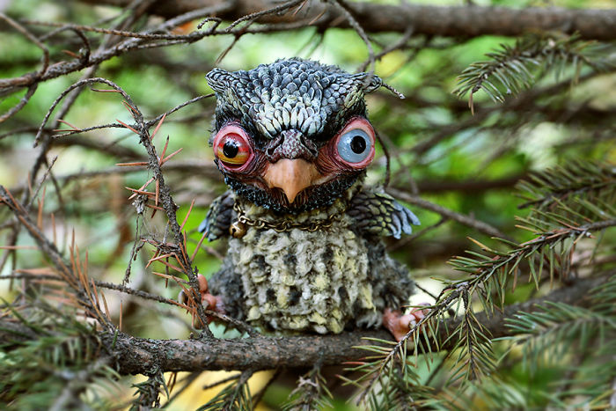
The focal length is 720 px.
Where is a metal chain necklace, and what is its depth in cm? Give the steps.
Pixel: (276, 226)
Edge pixels: (229, 227), (333, 223)
Size in the image = √((333 - 229)² + (227 - 223)²) = 104 px
Actual size ≈ 5.5 cm
Distance = focal length · actual size / size in the image = 720 · 5.5 / 104 = 38.1 cm
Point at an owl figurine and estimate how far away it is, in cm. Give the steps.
Pixel: (302, 203)
Edge pixels: (273, 63), (328, 333)
Size in the image = √((328 - 273)² + (333 - 63)²) = 276 px
Actual size ≈ 14.4 cm
Distance = focal length · actual size / size in the image = 720 · 14.4 / 276 = 37.6 cm
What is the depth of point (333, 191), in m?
0.369
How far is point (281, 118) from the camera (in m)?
0.345
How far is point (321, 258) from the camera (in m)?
0.379
